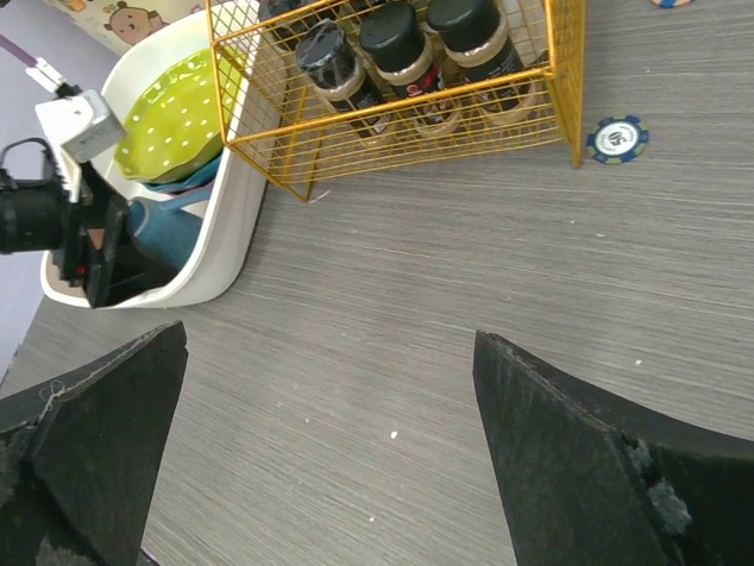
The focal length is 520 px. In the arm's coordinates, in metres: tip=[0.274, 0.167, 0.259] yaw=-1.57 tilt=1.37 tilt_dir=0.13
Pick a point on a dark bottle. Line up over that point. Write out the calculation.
Dark bottle: at (469, 24)
Where the gripper would land: (527, 445)
Gap right in the image ≈ 0.034 m (as if seen from straight overhead; perspective puts the point's pixel left of the landing spot)
Gap up in the image ≈ 0.222 m
Image right, in the arm's axes = (cos(yaw), sin(yaw)) = (cos(-1.57), sin(-1.57)) = (0.001, -1.000)
Image up, in the arm's axes = (-sin(yaw), cos(yaw)) = (1.000, 0.001)
Move = gap right × image right + gap up × image up = 0.034 × (0.001, -1.000) + 0.222 × (1.000, 0.001) = (0.222, -0.034) m
New position = tip + move = (0.274, 0.167) + (0.222, -0.034) = (0.496, 0.133) m
Distance to move = √(0.222² + (-0.034)²) = 0.225 m
Lined up already (within 0.02 m)? 0.225 ≥ 0.02, so no
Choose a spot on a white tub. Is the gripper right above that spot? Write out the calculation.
White tub: at (231, 209)
Where the gripper would land: (527, 445)
Gap right in the image ≈ -0.227 m
Gap up in the image ≈ 0.225 m
Image right, in the arm's axes = (cos(yaw), sin(yaw)) = (cos(-1.57), sin(-1.57)) = (0.001, -1.000)
Image up, in the arm's axes = (-sin(yaw), cos(yaw)) = (1.000, 0.001)
Move = gap right × image right + gap up × image up = -0.227 × (0.001, -1.000) + 0.225 × (1.000, 0.001) = (0.225, 0.227) m
New position = tip + move = (0.274, 0.167) + (0.225, 0.227) = (0.499, 0.394) m
Distance to move = √(0.225² + 0.227²) = 0.320 m
Lined up (within 0.02 m)? 0.320 ≥ 0.02, so no
